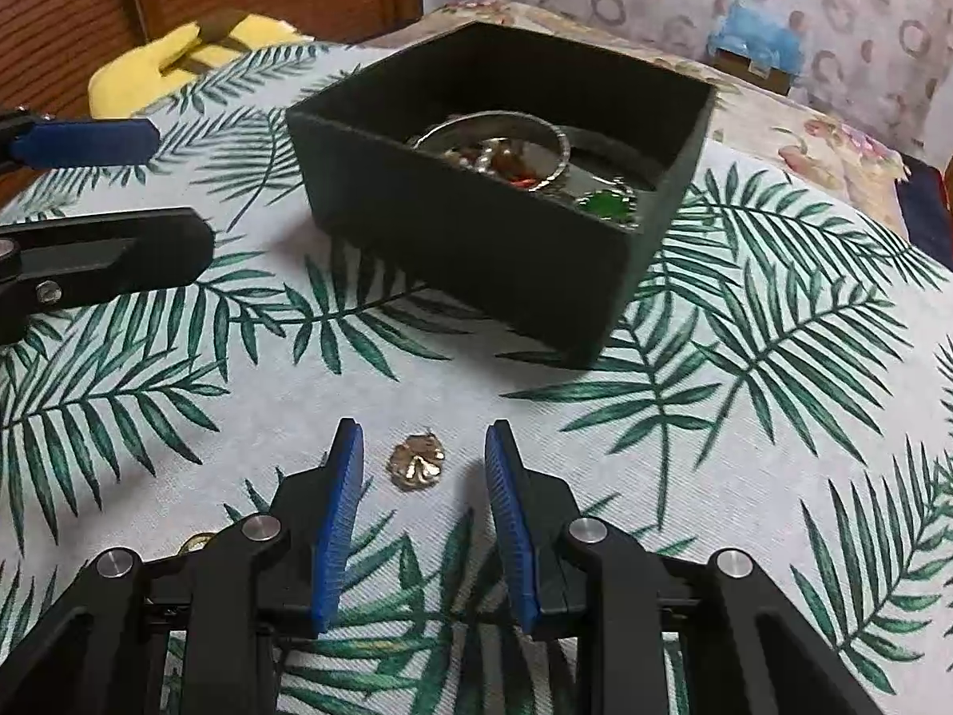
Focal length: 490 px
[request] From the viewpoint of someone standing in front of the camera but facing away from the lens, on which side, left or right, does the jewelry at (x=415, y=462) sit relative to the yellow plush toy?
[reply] Right
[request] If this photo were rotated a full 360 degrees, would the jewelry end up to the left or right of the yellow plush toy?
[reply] Right
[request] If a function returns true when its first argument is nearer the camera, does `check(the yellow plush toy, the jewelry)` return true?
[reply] No
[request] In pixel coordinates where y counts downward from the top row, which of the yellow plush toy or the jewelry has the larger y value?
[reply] The jewelry
